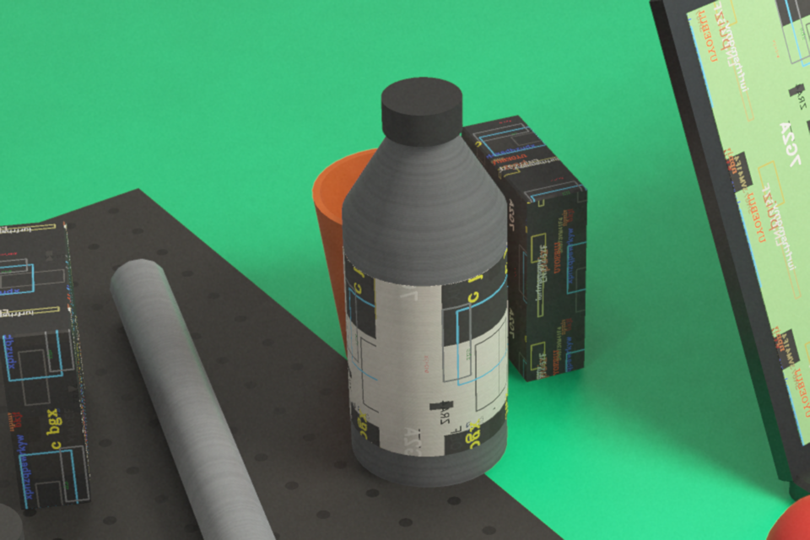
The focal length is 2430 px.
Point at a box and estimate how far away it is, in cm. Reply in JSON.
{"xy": [43, 365], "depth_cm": 90.6}
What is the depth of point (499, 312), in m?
0.922
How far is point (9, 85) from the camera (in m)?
1.244
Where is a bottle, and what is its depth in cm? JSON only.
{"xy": [426, 296], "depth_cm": 89.9}
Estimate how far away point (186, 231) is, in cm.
111.3
